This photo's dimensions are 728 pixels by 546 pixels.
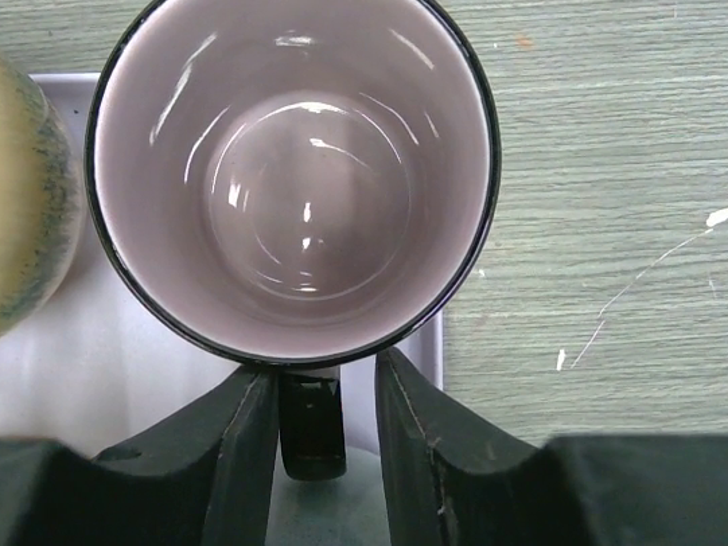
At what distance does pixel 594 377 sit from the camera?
0.686ft

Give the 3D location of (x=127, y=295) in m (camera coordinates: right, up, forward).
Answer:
(-0.090, -0.008, 0.195)

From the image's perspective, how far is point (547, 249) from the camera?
206mm

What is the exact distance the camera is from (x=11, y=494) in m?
0.031

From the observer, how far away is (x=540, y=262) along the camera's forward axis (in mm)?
206

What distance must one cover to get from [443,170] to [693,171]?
135 mm

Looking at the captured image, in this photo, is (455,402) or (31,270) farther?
(31,270)

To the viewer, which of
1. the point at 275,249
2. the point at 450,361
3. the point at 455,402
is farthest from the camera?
the point at 450,361

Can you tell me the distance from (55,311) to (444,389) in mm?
152

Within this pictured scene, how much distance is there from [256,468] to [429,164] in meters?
0.083

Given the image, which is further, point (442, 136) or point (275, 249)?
point (275, 249)

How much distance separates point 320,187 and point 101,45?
11.5cm

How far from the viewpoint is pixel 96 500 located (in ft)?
0.132

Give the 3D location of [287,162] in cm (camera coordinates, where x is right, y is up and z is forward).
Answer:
(-2.1, 3.0, 14.6)

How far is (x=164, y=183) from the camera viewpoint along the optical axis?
0.119 metres

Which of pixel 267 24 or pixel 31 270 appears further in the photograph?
pixel 31 270

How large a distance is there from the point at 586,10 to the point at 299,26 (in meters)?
0.136

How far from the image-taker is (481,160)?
0.114 meters

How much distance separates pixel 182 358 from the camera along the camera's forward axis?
0.197 m

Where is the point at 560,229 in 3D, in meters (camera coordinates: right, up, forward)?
(0.075, 0.017, 0.206)

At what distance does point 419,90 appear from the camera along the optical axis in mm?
124

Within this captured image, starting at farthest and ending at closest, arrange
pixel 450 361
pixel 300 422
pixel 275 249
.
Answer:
pixel 450 361, pixel 275 249, pixel 300 422

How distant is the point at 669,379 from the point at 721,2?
14.4 cm
